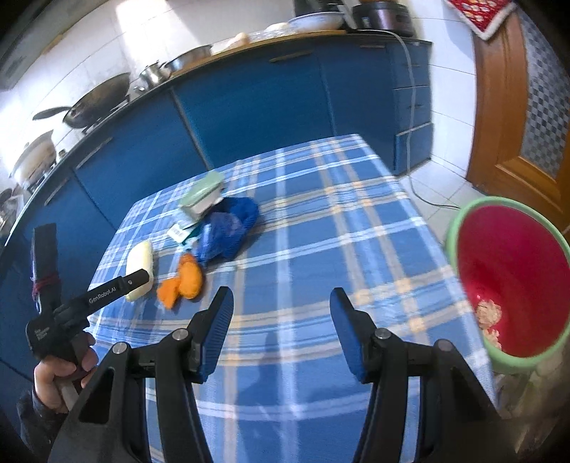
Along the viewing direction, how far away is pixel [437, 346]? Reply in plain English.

I'd say 2.4 inches.

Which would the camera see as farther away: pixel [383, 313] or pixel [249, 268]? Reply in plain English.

Pixel [249, 268] is the farther one.

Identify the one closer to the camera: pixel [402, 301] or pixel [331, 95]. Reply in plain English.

Pixel [402, 301], by the look of it.

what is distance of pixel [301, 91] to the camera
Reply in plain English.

It's roughly 23.7 inches from the lens.

